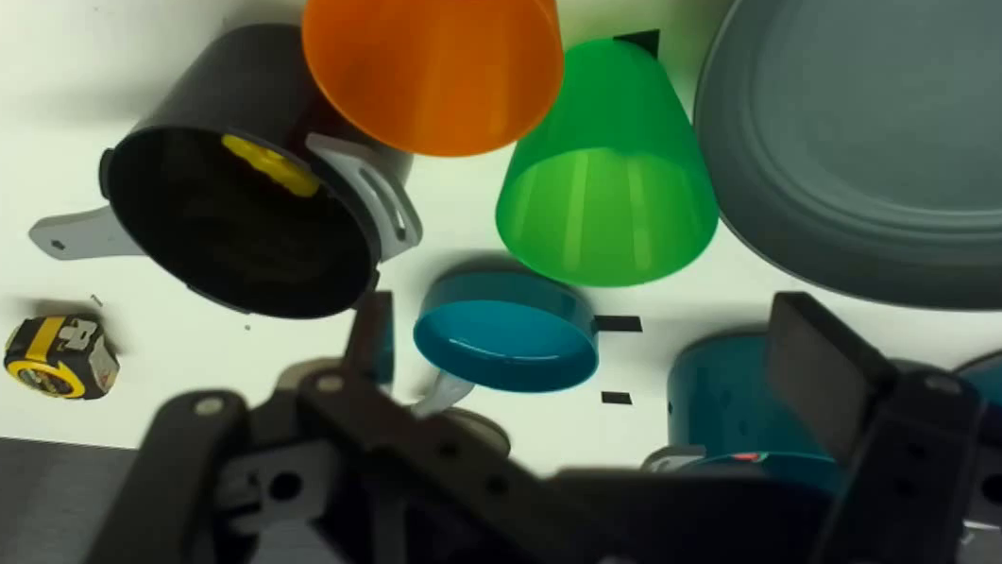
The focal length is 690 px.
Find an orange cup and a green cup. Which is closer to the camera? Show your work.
Orange cup: at (429, 22), depth ≈ 26.7 cm
Green cup: at (605, 213), depth ≈ 29.5 cm
Depths: 26.7 < 29.5
Answer: orange cup
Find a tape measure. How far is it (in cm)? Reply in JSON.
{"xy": [59, 359], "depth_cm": 51.1}
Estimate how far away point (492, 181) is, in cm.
36.2
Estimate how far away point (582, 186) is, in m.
0.303
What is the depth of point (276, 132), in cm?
24.5
